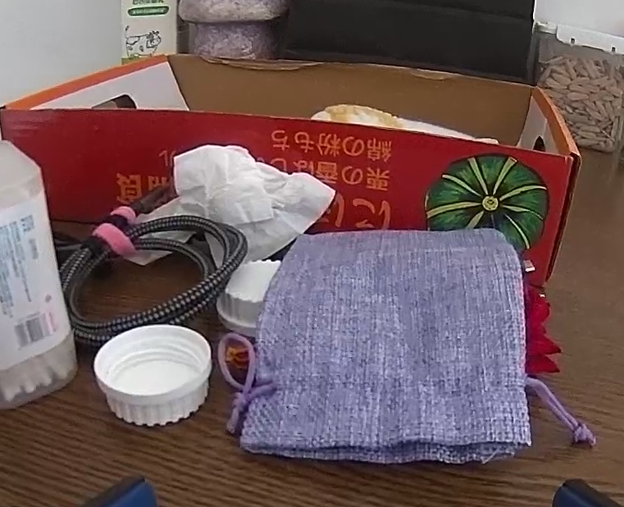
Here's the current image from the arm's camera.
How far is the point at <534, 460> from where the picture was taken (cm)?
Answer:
18.4 cm
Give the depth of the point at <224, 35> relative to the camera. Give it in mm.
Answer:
661 mm
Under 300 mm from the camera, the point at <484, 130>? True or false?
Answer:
False
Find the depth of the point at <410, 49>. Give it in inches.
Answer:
23.9 in
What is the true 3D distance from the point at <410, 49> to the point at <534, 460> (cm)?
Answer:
50.9 cm
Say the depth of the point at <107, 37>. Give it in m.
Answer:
0.821 m
